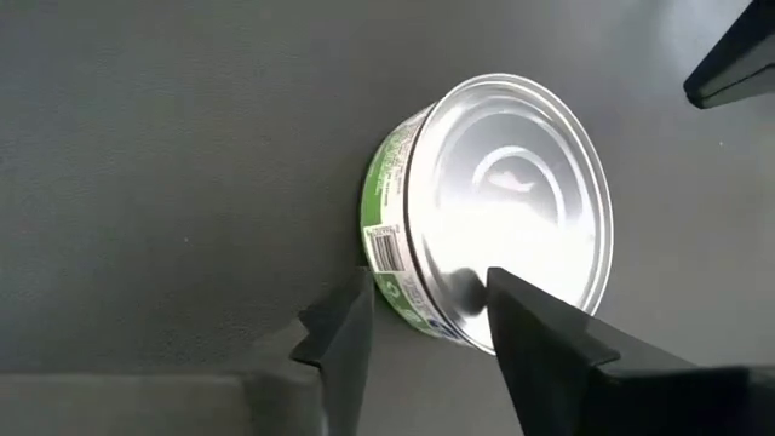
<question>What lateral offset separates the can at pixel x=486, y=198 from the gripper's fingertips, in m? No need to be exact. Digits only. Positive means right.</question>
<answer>+0.02</answer>
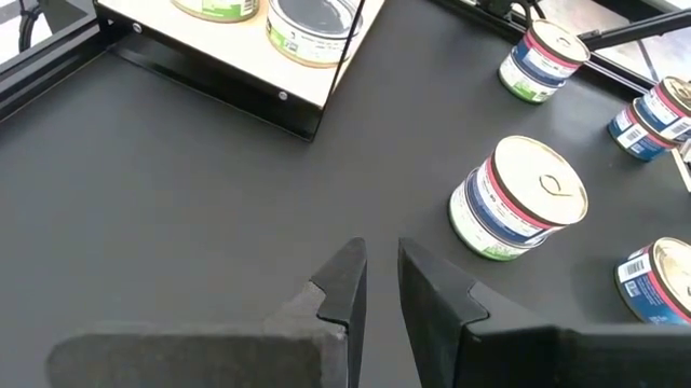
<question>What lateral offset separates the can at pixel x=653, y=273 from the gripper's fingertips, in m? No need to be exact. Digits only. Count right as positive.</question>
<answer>+0.26</answer>
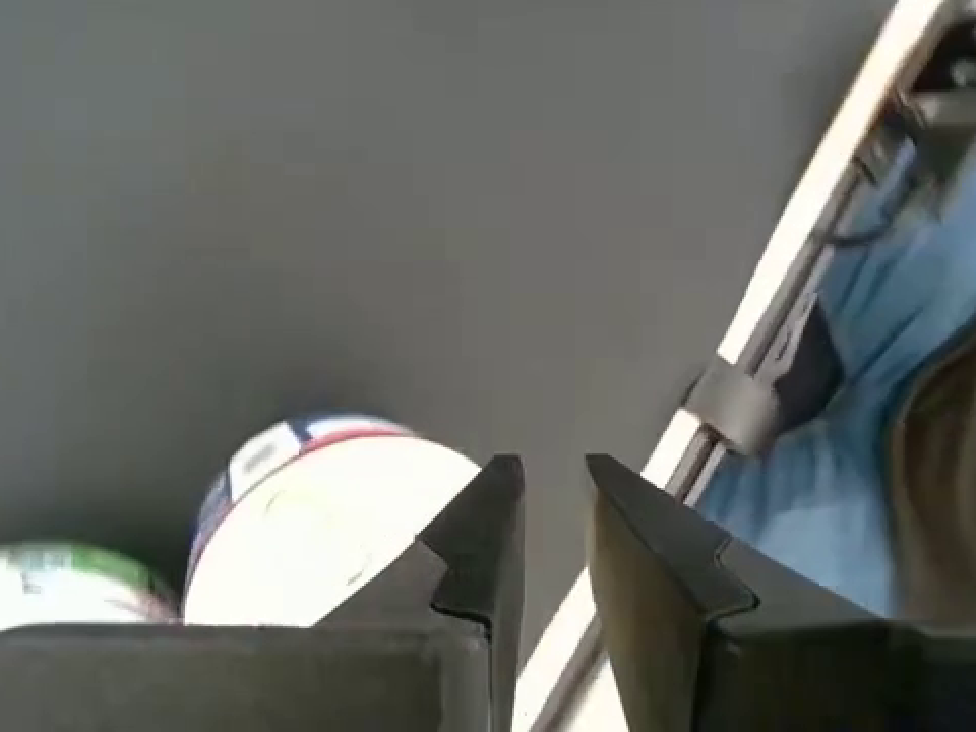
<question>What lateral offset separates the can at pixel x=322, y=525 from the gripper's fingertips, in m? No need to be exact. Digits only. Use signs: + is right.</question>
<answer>-0.05</answer>
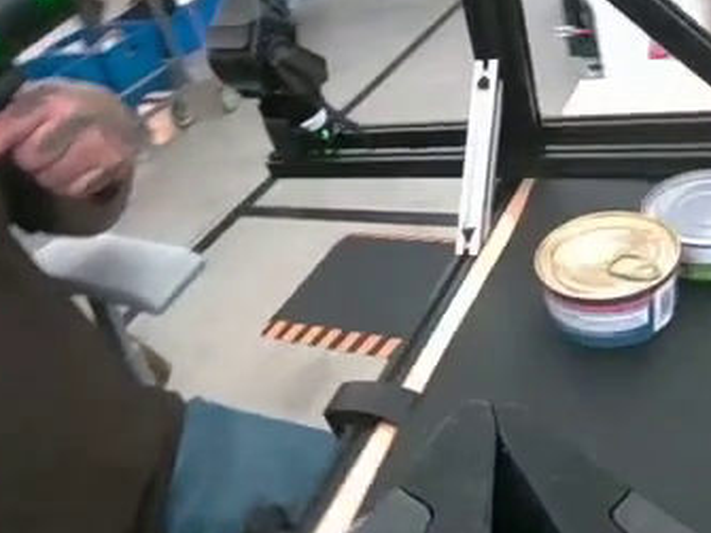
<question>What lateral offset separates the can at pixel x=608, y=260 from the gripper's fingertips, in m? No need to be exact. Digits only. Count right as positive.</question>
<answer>+0.10</answer>
